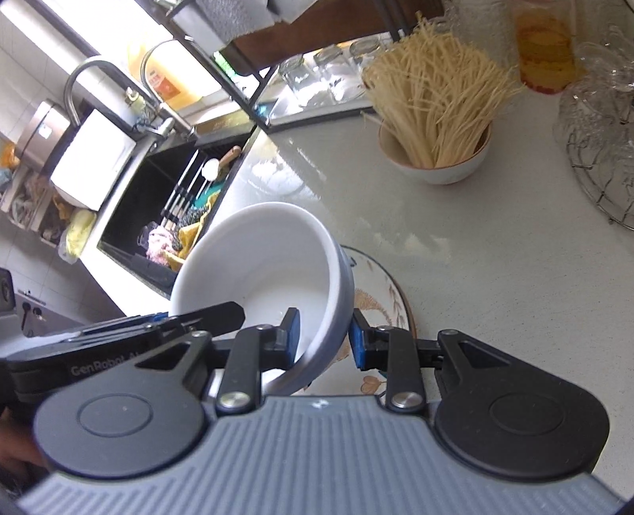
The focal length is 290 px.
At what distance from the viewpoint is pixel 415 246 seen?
0.289 metres

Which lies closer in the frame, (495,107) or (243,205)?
(495,107)

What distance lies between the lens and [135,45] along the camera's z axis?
569mm

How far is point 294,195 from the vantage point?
409mm

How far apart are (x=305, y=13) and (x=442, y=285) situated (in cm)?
42.0

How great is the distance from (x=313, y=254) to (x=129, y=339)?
0.109 meters

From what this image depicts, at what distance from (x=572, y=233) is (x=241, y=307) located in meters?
0.300

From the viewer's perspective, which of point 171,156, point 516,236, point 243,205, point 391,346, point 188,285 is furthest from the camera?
point 171,156

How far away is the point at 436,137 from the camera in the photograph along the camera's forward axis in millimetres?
263

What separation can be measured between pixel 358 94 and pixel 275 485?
1.597ft

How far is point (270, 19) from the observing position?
0.994 ft

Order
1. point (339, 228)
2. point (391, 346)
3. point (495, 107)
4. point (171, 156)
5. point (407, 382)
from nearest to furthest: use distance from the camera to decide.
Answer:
point (407, 382)
point (391, 346)
point (495, 107)
point (339, 228)
point (171, 156)

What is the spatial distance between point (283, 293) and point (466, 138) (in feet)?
0.699

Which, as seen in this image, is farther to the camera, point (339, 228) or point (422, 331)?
point (339, 228)

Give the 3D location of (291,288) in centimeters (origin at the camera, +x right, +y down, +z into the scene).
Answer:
(-1.9, 2.8, 18.1)

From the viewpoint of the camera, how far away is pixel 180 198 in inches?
26.88

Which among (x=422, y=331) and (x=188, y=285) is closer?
(x=188, y=285)

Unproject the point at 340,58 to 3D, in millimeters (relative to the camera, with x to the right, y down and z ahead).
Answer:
(31, -289, 395)

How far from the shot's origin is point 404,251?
0.293m

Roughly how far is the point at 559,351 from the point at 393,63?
31.5 cm

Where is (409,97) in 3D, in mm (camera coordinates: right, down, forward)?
(88, -146, 258)

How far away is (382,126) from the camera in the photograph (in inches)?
11.53

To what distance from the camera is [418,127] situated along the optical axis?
26.5 centimetres
